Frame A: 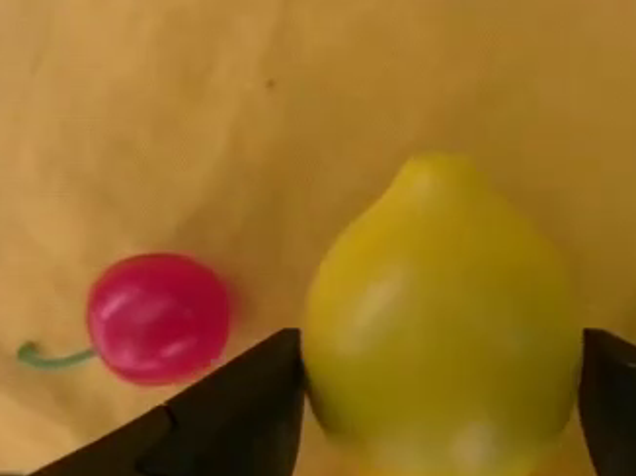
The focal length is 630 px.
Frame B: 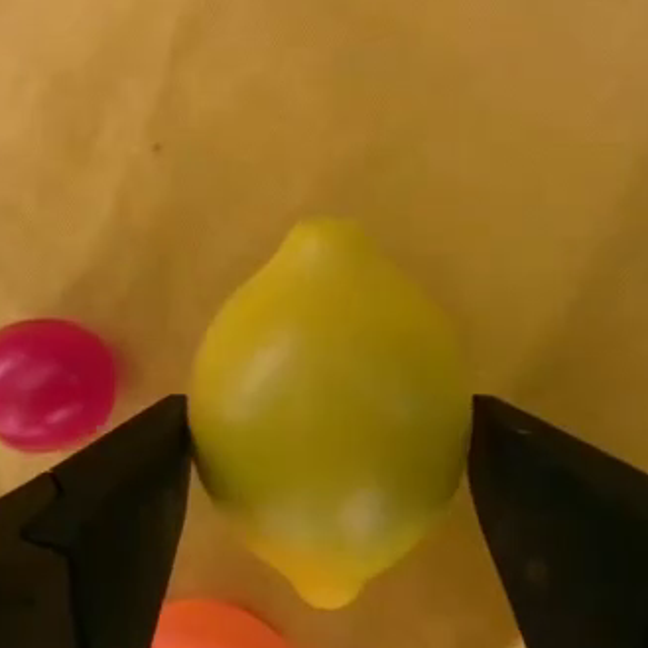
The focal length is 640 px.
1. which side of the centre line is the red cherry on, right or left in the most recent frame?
left
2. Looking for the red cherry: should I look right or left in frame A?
left
